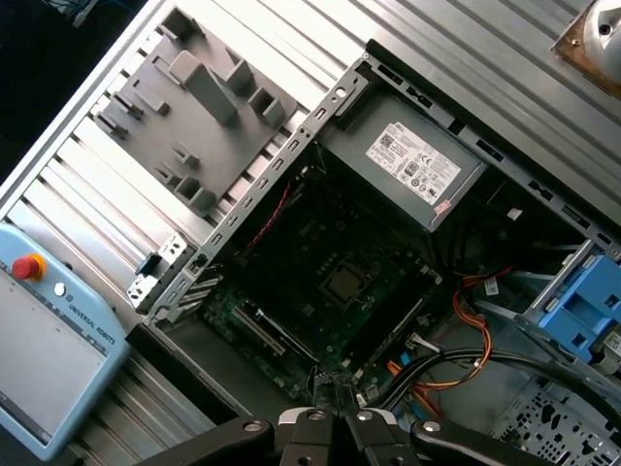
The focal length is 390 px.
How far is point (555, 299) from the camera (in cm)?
32.8
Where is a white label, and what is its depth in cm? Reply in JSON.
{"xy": [398, 150], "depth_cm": 35.4}
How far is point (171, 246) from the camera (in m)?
0.40
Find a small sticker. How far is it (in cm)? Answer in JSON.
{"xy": [492, 290], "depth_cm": 44.0}
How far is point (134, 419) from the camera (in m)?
0.53
